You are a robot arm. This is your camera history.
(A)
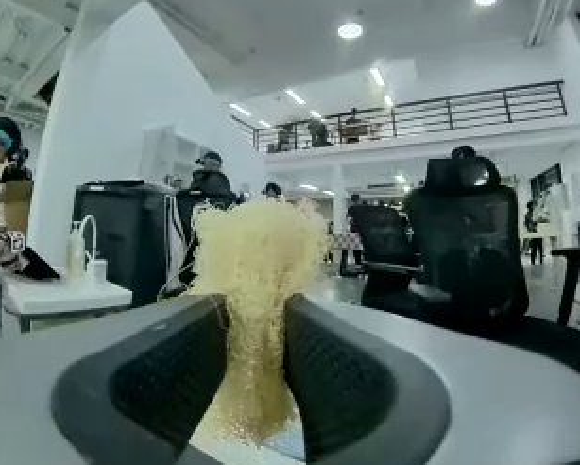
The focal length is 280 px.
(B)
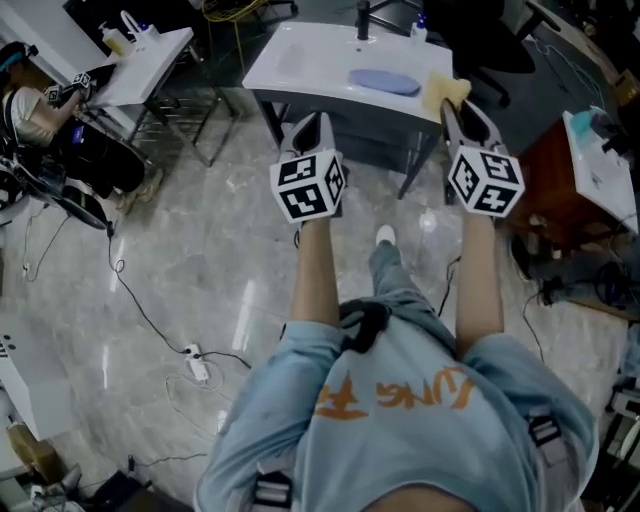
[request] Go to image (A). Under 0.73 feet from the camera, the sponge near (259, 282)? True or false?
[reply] true
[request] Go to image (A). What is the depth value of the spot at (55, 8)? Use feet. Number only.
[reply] 4.7
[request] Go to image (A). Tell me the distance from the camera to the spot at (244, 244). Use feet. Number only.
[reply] 0.4
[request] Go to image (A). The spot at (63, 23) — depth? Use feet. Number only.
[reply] 5.0
